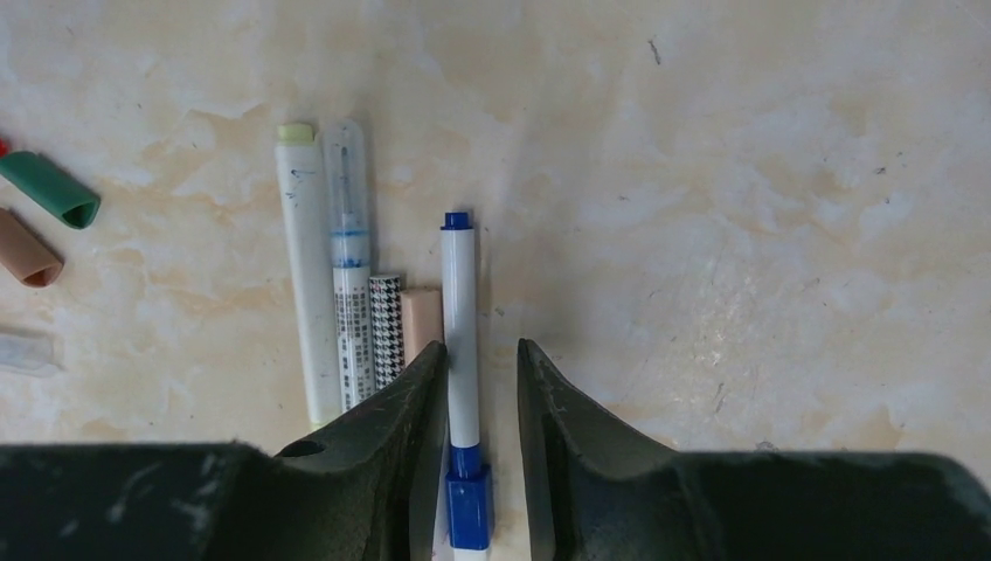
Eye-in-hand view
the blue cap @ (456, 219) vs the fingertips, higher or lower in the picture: higher
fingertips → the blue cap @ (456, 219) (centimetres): 4.0
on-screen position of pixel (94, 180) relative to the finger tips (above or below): above
